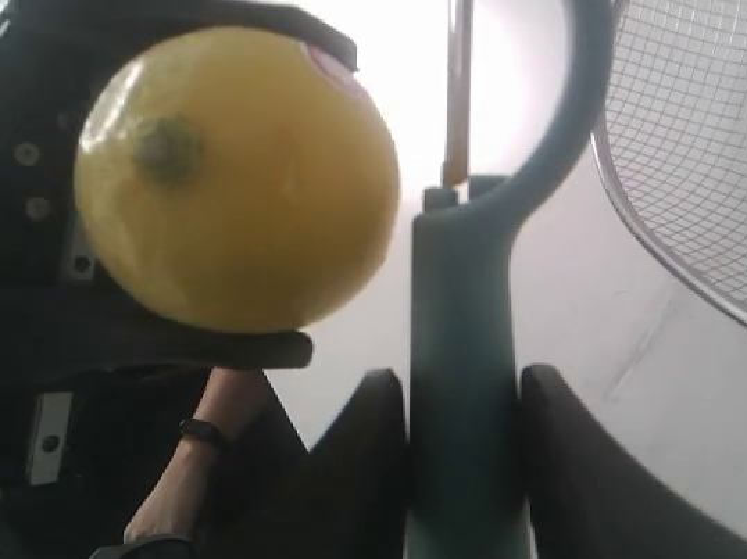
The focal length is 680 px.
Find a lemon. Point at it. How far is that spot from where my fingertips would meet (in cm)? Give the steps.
Where the fingertips would meet: pixel (451, 438), depth ≈ 12.0 cm
Lemon: pixel (238, 178), depth ≈ 10.5 cm
Ahead = object depth − fingertip depth = 10.5 − 12.0 = -1.5 cm
Right of the fingertips ≈ -3.3 cm
Down from the fingertips ≈ -4.4 cm
Straight-line distance = √(ahead² + right² + down²) = √((-1.5)² + (-3.3)² + (-4.4)²) = 5.7 cm
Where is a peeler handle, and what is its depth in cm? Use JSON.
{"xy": [465, 404], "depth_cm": 10.4}
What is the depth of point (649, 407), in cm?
33.5
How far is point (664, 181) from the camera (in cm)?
34.3
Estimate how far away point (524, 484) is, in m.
0.11
